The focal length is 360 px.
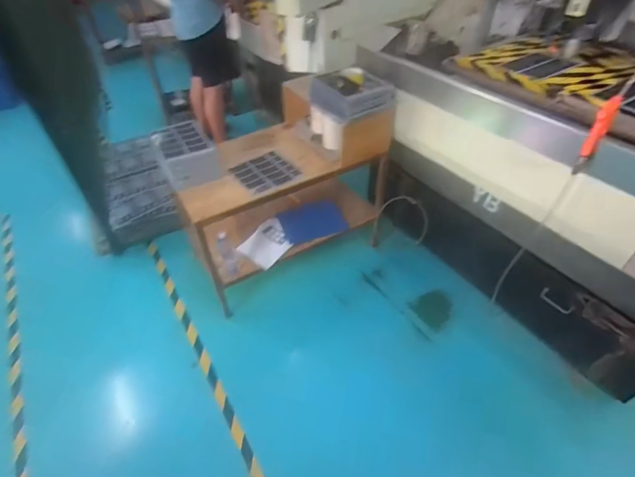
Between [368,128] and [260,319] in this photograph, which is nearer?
[368,128]

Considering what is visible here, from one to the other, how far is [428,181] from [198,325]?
122.7 cm

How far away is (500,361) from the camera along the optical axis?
1630 millimetres

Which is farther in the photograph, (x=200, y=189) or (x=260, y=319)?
(x=260, y=319)

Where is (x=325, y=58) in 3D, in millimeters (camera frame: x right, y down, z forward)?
(41, -1040, 2116)

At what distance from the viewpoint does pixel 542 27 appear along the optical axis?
176.0 centimetres

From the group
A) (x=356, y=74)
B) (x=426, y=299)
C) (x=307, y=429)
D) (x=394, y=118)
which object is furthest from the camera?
(x=307, y=429)

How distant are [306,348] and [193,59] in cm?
196.9

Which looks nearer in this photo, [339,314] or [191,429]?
[191,429]

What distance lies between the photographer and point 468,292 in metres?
1.67

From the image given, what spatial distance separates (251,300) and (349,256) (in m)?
0.55

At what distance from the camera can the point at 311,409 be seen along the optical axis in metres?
2.02

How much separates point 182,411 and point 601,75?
80.66 inches

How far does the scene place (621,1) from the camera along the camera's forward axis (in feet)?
4.34

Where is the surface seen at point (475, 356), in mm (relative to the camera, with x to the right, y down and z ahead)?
(719, 536, 1696)

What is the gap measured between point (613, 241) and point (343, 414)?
4.985 feet

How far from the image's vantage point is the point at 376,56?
1.46 meters

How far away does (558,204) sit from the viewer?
106.6cm

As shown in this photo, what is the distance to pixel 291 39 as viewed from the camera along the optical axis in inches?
80.00

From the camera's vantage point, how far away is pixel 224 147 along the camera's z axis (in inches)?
64.85

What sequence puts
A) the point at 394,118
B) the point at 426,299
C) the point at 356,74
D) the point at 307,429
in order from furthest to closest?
the point at 307,429 → the point at 426,299 → the point at 394,118 → the point at 356,74

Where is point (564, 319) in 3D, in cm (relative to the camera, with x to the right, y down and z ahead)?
(88.5, 29.2, 134.7)

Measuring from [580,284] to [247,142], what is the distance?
4.632 feet
